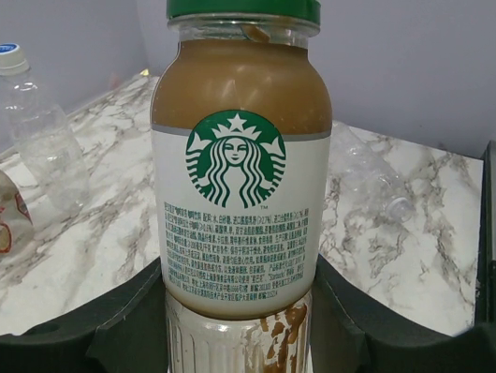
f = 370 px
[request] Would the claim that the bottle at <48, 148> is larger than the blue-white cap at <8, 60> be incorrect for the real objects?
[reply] No.
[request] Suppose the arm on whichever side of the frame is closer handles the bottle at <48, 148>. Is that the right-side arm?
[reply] No.
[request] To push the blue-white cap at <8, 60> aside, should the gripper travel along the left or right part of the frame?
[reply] Left.
